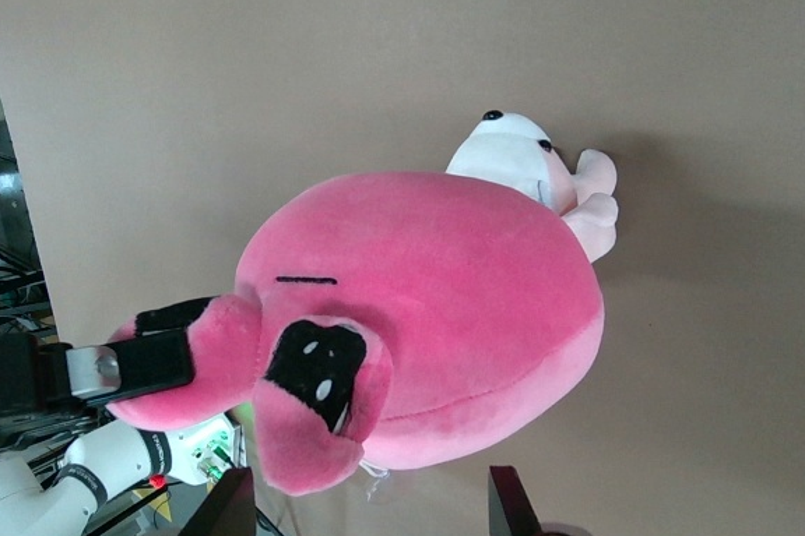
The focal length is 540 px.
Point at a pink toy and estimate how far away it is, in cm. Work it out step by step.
Position in the image: (410, 314)
Opposite edges: (194, 364), (593, 274)
Apparent size = sqrt((593 - 194)^2 + (364 - 274)^2) = 409 px
Real size: about 16.9 cm
Depth = focal length * real size / apparent size = 540 * 16.9 / 409 = 22.3 cm
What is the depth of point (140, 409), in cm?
20.1
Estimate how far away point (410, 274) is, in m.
0.21
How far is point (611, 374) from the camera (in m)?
0.53
